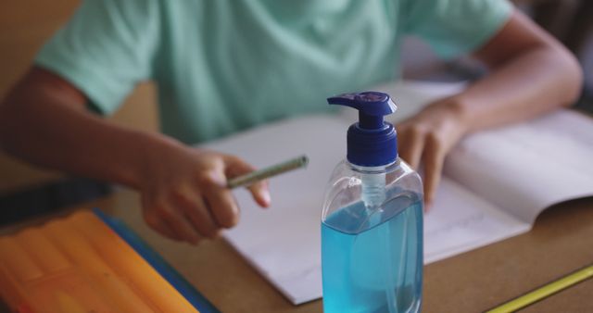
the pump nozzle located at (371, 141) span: 8cm
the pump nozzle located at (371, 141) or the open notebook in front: the pump nozzle
